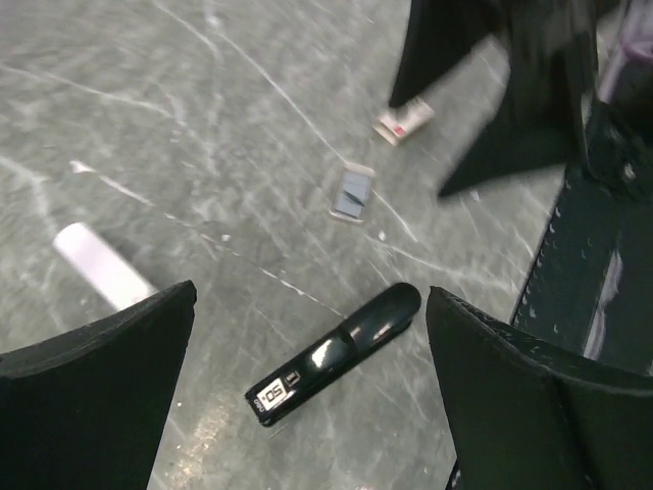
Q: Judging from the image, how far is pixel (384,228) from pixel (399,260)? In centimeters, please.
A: 3.5
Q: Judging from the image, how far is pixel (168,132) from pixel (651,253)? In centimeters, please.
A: 48.6
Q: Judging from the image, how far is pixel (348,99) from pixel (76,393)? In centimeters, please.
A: 40.9
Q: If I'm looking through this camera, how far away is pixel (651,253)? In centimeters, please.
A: 37.7
